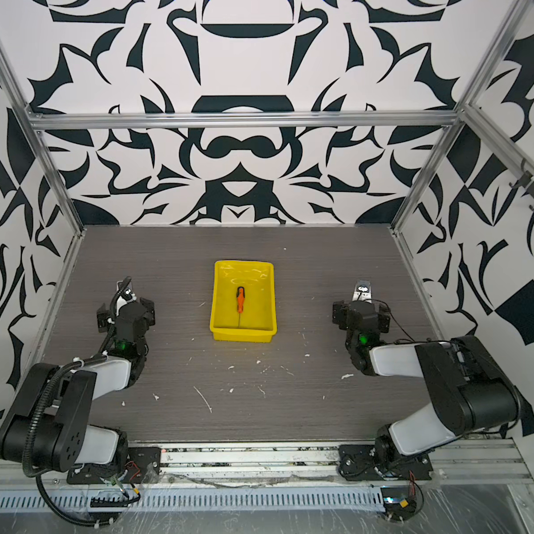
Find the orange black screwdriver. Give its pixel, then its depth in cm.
(240, 292), 102.7 cm
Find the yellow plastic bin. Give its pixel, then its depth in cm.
(256, 322), 99.0 cm
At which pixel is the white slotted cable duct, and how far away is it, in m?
(21, 503), 0.710 m
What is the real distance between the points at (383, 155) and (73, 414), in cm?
108.1
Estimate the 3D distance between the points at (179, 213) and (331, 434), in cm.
85.3
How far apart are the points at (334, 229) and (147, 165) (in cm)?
70.1
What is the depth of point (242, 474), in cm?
74.3
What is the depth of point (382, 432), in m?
0.69
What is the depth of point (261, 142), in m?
1.03
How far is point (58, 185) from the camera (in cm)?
110.9
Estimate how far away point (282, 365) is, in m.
0.91
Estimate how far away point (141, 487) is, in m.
0.73
